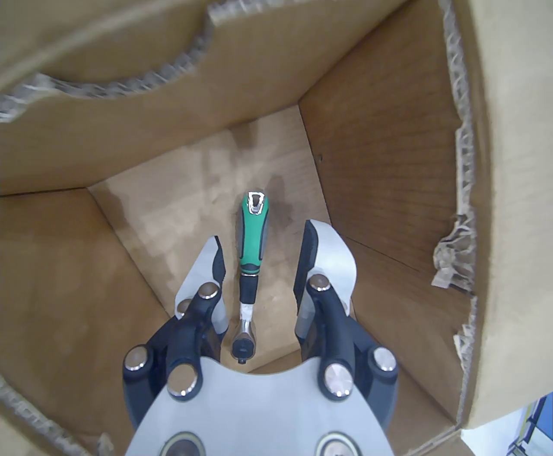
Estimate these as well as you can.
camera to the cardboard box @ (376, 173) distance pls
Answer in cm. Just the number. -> 15.0
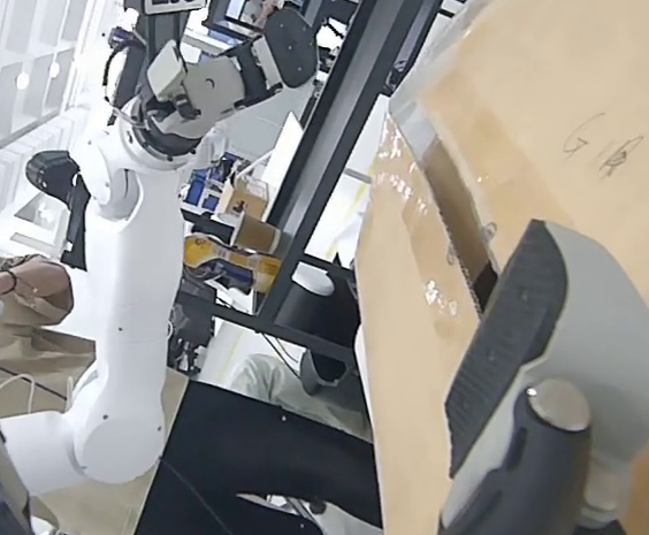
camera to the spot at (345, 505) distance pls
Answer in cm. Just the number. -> 107.9
